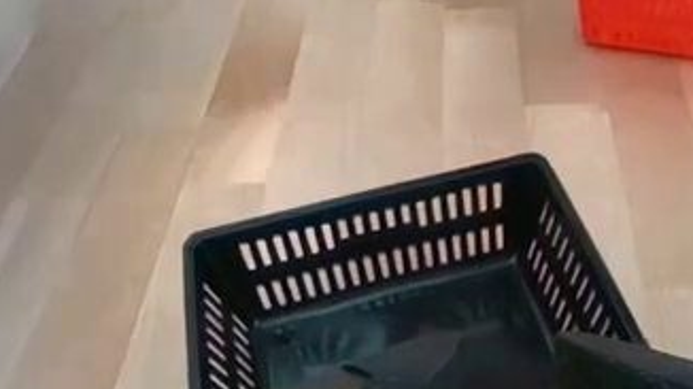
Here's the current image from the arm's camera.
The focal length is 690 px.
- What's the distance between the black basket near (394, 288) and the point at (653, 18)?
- 22.4 centimetres
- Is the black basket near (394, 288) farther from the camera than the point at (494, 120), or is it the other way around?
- the point at (494, 120)
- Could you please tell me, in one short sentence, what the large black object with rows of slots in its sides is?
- It is a plastic basket.
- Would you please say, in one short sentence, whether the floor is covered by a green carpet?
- No, the floor has light wood-look planks.
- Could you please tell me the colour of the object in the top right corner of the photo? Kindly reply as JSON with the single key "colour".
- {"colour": "red"}
